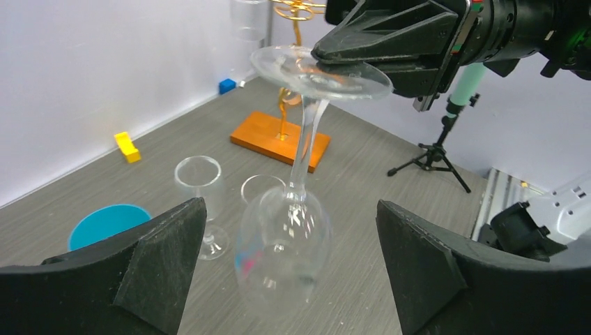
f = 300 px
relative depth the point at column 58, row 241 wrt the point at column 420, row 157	-8 inches
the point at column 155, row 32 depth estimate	25 inches
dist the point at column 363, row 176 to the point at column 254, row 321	15 inches
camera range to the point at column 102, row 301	3 inches
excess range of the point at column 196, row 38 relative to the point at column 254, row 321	11 inches
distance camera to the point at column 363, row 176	27 inches
